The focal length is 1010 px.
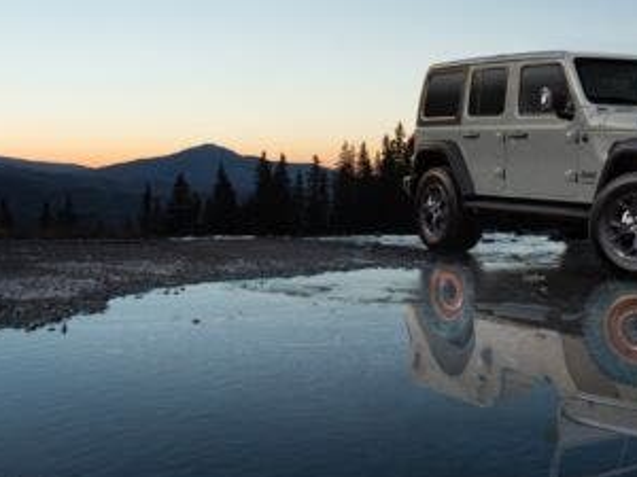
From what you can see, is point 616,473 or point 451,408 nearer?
point 616,473

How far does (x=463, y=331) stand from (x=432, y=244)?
6696mm

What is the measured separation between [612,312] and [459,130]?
19.1ft

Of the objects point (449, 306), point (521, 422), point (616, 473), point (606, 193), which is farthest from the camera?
point (606, 193)

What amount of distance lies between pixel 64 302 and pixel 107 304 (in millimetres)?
379

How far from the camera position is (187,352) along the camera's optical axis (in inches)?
250

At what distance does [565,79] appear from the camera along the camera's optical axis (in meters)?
11.4

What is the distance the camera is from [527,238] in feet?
55.1

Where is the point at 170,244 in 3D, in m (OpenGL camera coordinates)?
(-2.24, -0.08, -15.65)

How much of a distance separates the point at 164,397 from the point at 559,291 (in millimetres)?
4736

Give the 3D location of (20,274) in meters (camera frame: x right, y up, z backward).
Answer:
(-3.16, -0.37, -11.04)

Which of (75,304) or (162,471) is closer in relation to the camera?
(162,471)

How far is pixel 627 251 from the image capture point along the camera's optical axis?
1005cm

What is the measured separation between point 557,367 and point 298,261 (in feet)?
23.0

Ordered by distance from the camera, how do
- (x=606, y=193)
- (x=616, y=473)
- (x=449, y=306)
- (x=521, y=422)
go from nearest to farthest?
(x=616, y=473) → (x=521, y=422) → (x=449, y=306) → (x=606, y=193)

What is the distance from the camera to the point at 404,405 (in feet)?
15.9

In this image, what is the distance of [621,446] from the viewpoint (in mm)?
4007

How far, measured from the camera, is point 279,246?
14.8m

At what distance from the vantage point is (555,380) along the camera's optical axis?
17.2ft

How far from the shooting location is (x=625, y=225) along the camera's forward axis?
10029 mm

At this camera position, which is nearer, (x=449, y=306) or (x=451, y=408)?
(x=451, y=408)

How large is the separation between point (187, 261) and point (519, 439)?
28.4ft

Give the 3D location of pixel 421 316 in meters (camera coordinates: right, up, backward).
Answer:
(0.79, -0.59, -7.69)
